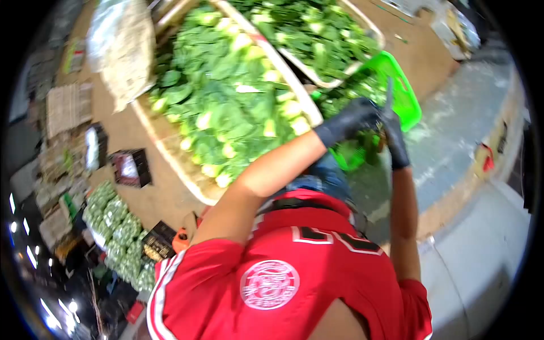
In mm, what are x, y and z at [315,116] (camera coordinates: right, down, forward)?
(122, -142, 438)

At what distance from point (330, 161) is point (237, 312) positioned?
2.282 feet

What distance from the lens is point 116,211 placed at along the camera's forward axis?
173.6 cm

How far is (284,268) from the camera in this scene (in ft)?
0.533

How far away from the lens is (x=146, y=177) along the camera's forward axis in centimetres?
156.9

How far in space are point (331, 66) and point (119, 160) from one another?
7.322 ft

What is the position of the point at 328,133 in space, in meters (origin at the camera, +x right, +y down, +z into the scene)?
(0.107, -0.067, 0.305)

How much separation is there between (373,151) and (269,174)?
26.2cm

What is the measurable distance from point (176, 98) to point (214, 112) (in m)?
0.172

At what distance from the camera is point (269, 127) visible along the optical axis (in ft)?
1.656

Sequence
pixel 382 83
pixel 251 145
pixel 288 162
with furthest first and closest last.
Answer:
1. pixel 382 83
2. pixel 251 145
3. pixel 288 162

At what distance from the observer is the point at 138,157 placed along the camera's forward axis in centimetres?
141.8

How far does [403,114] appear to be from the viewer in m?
0.828

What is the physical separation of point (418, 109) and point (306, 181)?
3.197ft

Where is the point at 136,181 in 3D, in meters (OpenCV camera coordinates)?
(-1.471, 0.131, 1.507)

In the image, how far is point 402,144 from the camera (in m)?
0.321

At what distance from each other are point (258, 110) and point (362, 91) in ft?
2.939

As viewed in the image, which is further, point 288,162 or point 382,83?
point 382,83

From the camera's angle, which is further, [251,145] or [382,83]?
[382,83]

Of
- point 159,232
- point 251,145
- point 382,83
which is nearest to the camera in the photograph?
point 251,145

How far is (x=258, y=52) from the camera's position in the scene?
1.529 ft

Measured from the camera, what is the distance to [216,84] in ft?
1.635
